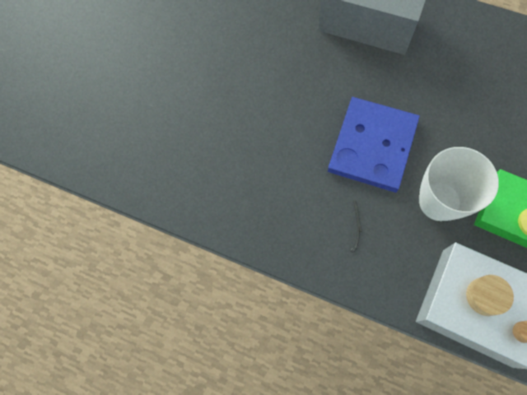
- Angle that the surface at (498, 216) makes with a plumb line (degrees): 90
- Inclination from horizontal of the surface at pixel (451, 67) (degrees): 0
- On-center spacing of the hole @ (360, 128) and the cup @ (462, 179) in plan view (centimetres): 14.3
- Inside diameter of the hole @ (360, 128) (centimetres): 1.3
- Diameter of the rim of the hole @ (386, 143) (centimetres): 1.1
